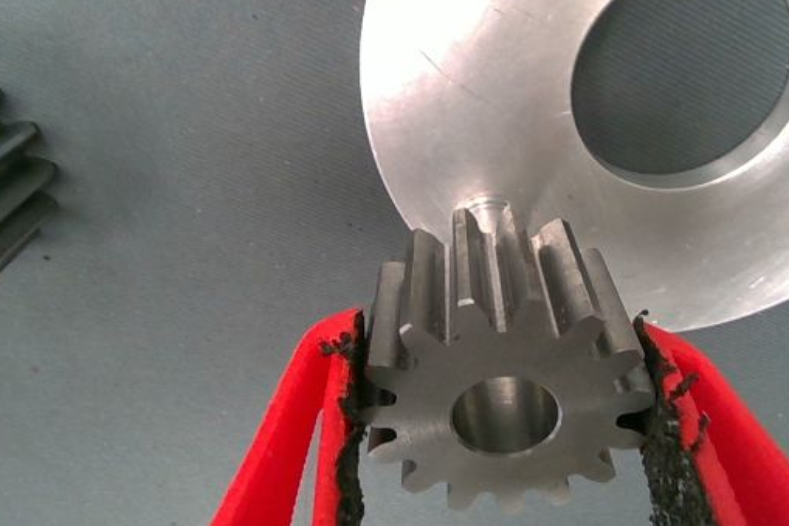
What's the distance to the smaller gear @ [507, 366] from the camera position in millimetres?
80
Before I do anything, I need to know how wide the smaller gear @ [507, 366] is. [millimetres]
36
